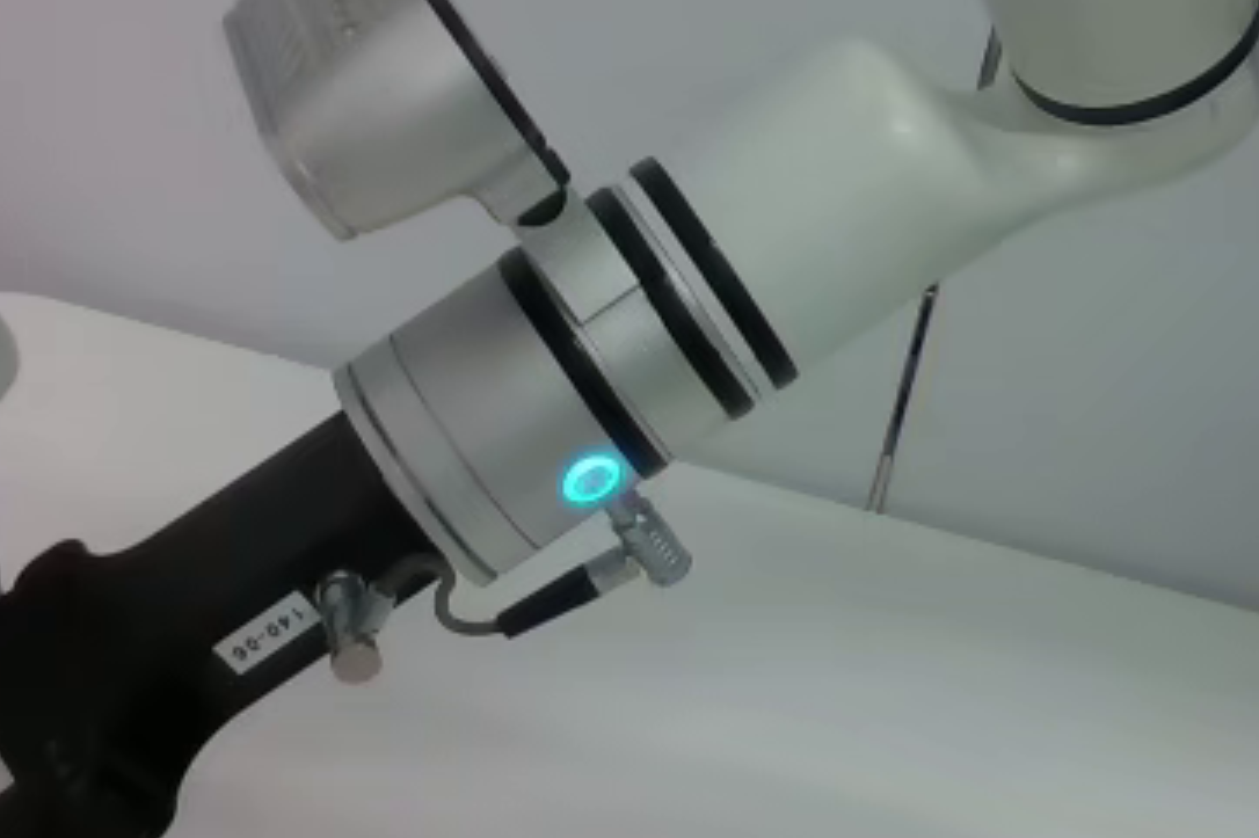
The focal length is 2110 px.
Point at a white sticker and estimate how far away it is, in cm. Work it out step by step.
Pixel: (283, 620)
Endpoints: (224, 659), (310, 607)
Size in pixels = sqrt((310 - 224)^2 + (659 - 607)^2) = 100 px
Physical size ≈ 1.9 cm
Distance from the camera = focal length * physical size / size in pixels = 2110 * 1.9 / 100 = 40.1 cm
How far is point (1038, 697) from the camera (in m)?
0.70
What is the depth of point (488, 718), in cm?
59.7
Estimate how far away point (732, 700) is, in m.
0.64
